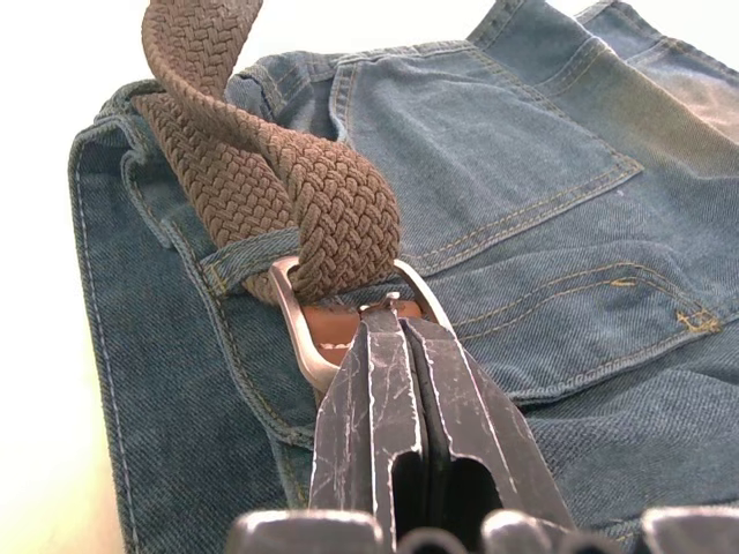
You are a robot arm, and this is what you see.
- Give me the depth of the spot at [171, 478]. Give it in millimeters. Return JSON.
- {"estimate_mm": 115}
- Can you tell how far the spot at [351, 197] is from the camera (millimeters)? Return JSON.
- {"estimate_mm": 113}
- Depth estimate for the buckle located at [303, 338], please. Give it in millimeters. Return JSON.
- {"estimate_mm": 112}
- Is the spot at [206, 420] nearer the camera than the spot at [662, 226], or is it the reverse? Return JSON.
- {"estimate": "spot at [206, 420]"}
- Distance of the spot at [651, 167] from the lens (millimeters)? Return JSON.
- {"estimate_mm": 258}
- the camera and the spot at [173, 419] less than 300 millimeters apart? Return JSON.
- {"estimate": true}
